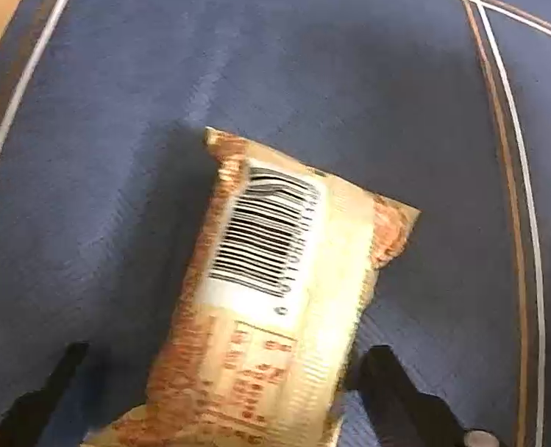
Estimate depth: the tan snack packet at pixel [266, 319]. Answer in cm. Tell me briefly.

It's about 9.4 centimeters away.

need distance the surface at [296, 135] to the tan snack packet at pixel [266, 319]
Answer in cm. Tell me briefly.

About 7.8 centimeters, straight-line.

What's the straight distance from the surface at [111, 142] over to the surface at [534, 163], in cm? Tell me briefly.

Approximately 17.0 centimeters.

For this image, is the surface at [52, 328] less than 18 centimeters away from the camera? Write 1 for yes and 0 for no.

1

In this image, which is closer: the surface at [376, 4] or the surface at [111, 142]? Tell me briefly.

the surface at [111, 142]

